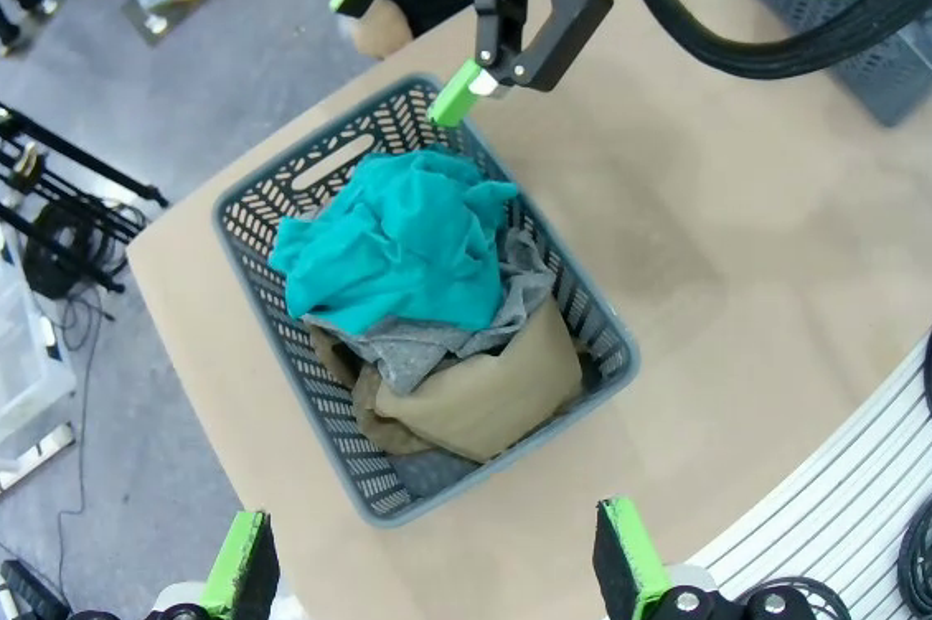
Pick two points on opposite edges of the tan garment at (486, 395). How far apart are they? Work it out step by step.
Real span ≈ 13.8 cm
Endpoints: (415, 432), (575, 350)
Span in pixels = sqrt((575 - 415)^2 + (432 - 350)^2) = 180 px
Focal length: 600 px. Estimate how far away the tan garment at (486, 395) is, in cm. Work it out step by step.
Distance from the camera = focal length * real span / span in pixels = 600 * 13.8 / 180 = 46.0 cm
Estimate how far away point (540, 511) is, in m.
0.486
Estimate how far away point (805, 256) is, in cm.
48.8
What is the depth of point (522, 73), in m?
0.250
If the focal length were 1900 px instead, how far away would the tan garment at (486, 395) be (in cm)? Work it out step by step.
Distance from the camera = focal length * real span / span in pixels = 1900 * 13.8 / 180 = 145.7 cm
